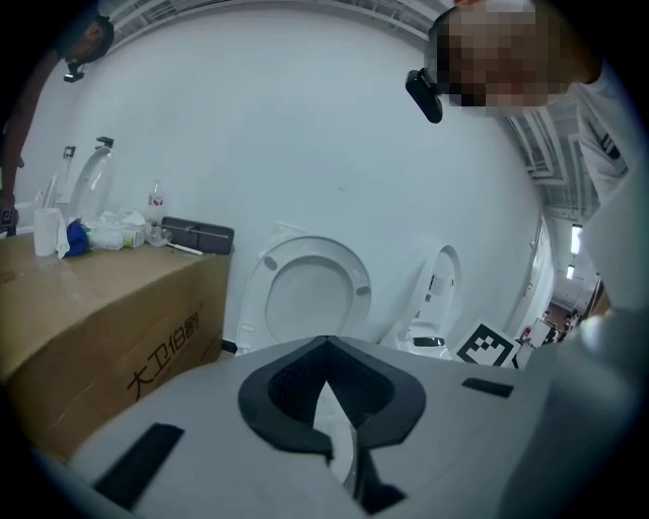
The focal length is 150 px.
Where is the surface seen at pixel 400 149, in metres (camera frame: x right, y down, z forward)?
(0.391, -0.571, 0.641)

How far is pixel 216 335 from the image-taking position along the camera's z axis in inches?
24.84

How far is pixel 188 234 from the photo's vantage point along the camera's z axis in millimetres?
432

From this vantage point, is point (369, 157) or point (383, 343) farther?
point (383, 343)

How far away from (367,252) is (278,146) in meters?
0.647

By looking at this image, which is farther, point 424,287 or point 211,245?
point 424,287

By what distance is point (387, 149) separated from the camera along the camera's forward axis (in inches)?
25.02

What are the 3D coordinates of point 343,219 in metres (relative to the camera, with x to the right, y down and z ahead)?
(0.087, -0.186, 0.682)

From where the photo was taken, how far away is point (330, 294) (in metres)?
0.433

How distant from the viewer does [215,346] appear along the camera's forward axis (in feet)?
2.083

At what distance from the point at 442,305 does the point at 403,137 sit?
0.976m

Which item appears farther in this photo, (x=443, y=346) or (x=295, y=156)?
(x=443, y=346)

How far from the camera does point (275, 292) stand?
40.8cm

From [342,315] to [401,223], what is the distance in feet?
1.857

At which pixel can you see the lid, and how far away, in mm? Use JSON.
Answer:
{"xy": [309, 297], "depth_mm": 426}

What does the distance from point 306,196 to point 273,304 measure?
0.471m

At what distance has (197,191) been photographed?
55.5 centimetres

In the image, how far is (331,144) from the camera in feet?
1.974
